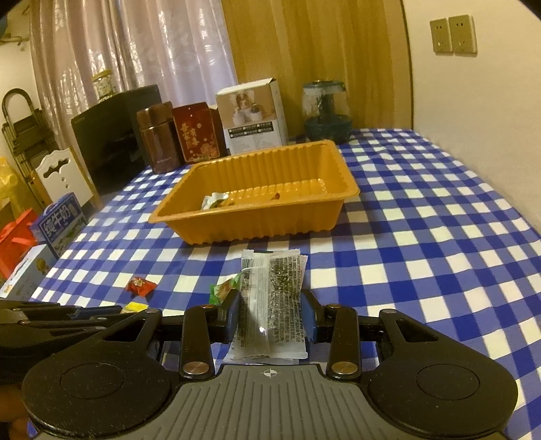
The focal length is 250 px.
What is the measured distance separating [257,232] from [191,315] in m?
0.255

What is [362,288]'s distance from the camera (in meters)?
0.246

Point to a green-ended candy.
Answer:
[223, 289]

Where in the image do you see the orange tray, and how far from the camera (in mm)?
(257, 220), 318 mm

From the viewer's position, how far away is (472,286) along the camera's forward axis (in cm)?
20.5

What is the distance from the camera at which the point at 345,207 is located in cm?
37.1

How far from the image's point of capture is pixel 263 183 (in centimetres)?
47.5

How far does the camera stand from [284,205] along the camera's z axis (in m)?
0.287

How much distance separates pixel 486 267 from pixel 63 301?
594 millimetres

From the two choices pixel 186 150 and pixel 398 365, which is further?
pixel 186 150

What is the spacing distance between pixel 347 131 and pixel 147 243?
522 millimetres

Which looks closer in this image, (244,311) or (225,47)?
(244,311)

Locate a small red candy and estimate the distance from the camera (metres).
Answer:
[140,286], 0.284 metres

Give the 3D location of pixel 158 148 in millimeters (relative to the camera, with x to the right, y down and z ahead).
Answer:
(-316, -238, 626)

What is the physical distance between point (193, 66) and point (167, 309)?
5.140ft

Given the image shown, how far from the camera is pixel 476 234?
0.263 meters

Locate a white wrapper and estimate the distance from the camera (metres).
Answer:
(213,200), 0.425 metres

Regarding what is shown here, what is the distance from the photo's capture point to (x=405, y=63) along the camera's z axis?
53.8cm

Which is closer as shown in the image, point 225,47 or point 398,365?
point 398,365

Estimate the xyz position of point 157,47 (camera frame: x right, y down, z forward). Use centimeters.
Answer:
(-73.7, -120.2, 118.1)

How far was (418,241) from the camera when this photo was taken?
281 mm
